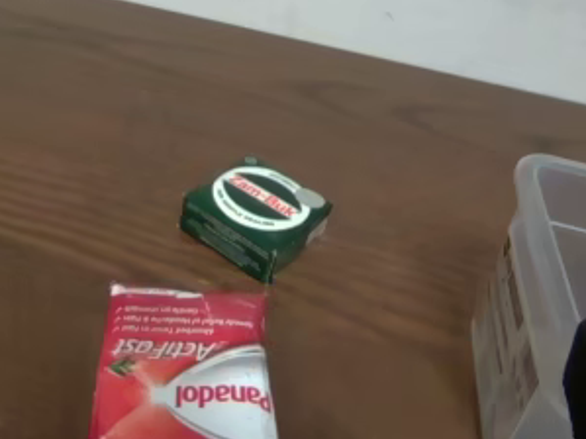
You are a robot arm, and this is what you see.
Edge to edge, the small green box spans 2.5 inches.
